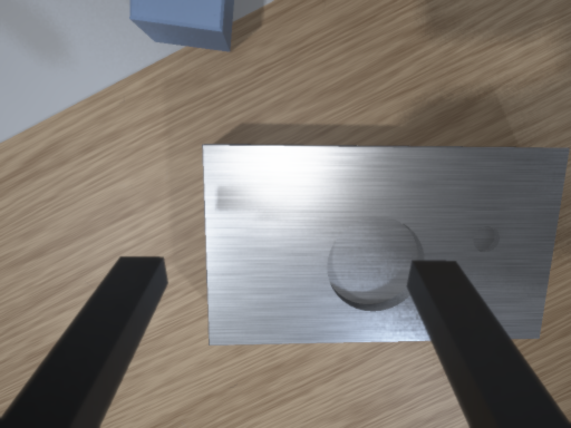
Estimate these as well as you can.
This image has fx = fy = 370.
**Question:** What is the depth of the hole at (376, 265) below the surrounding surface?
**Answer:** approximately 0.3 in

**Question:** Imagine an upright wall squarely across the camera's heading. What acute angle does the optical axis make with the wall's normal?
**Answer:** approximately 78 deg

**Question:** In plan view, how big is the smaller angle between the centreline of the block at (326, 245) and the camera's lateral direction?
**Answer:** approximately 1 deg

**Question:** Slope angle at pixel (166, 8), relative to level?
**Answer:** approximately 0 deg

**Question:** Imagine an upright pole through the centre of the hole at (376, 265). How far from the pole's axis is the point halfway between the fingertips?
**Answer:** approximately 1.7 in

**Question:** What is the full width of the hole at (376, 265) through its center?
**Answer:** approximately 1.7 in

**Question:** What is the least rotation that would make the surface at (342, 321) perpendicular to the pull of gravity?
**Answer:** approximately 0 deg

